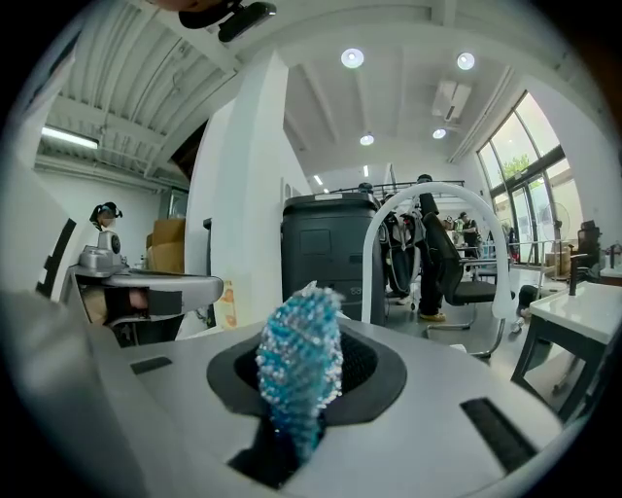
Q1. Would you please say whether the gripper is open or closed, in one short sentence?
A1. I'm afraid it isn't clear from this view whether the gripper is open or closed, as its jaws can't be made out plainly.

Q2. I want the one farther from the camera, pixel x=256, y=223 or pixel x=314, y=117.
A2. pixel x=314, y=117

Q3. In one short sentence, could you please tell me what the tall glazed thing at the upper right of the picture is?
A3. It is a large window with dark frames.

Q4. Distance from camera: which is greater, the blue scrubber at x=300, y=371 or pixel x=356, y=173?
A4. pixel x=356, y=173

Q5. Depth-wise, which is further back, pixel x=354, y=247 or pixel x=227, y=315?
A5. pixel x=354, y=247

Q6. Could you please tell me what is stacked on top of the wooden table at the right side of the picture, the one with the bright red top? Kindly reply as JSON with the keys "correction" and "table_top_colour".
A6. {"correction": "The table at the right does not have a red top; its top is white.", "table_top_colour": "white"}

